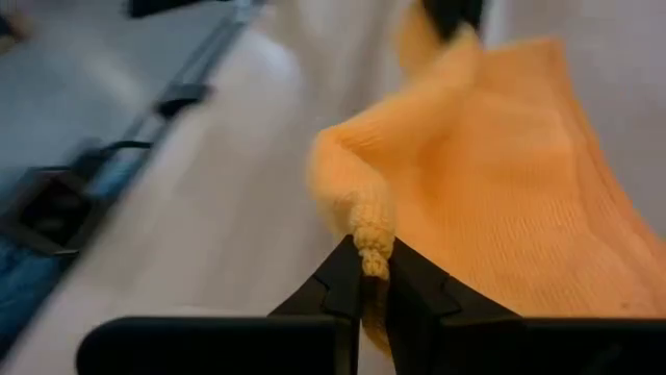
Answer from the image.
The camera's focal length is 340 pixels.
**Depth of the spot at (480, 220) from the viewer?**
15.0 centimeters

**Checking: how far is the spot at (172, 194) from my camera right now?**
24.4 centimeters

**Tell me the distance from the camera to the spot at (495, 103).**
19.3 centimeters

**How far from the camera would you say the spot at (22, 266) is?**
22.6 centimeters

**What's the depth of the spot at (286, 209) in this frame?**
20.3 centimeters

